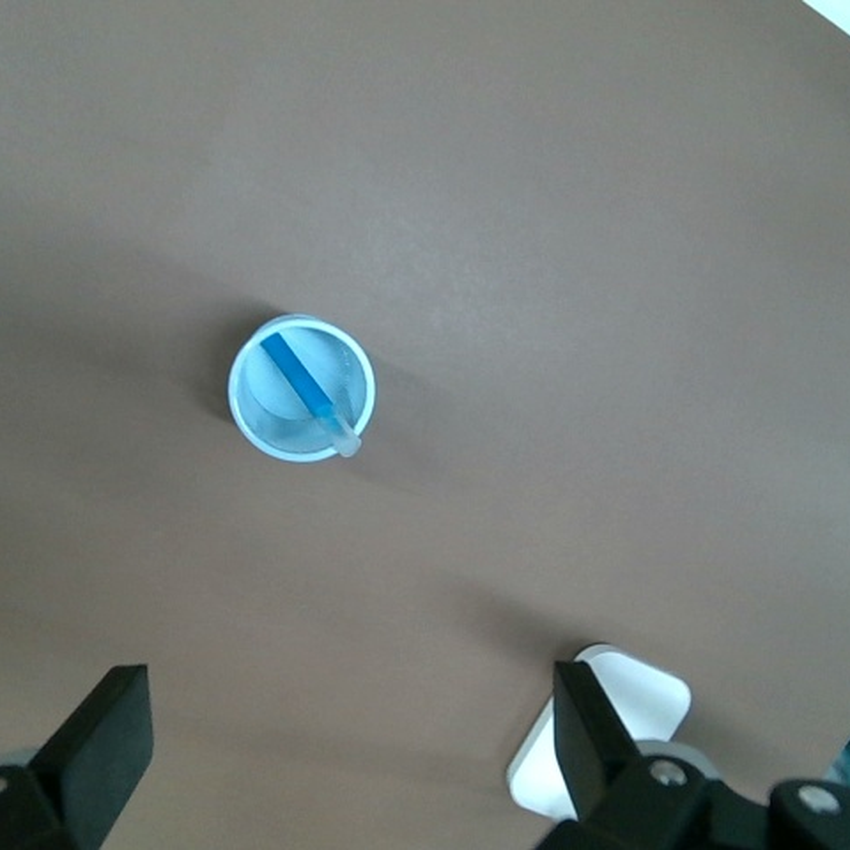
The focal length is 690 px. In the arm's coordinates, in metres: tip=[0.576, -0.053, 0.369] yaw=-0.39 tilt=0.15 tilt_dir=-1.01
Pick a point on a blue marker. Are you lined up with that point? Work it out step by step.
Blue marker: pixel (289, 355)
Spot straight below the gripper: (317, 409)
Offset right in the image ≈ -0.018 m
Offset up in the image ≈ 0.044 m
Image right, in the arm's axes = (cos(yaw), sin(yaw)) = (cos(-0.39), sin(-0.39)) = (0.925, -0.380)
Image up, in the arm's axes = (-sin(yaw), cos(yaw)) = (0.380, 0.925)
Move = offset right * image right + offset up * image up = -0.018 * (0.925, -0.380) + 0.044 * (0.380, 0.925) = (0.000, 0.048) m
New position = tip + move = (0.576, -0.053) + (0.000, 0.048) = (0.576, -0.005) m
Length of the move = sqrt(0.000^2 + 0.048^2) = 0.048 m
Lined up (within 0.02 m)? 0.048 >= 0.02, so no
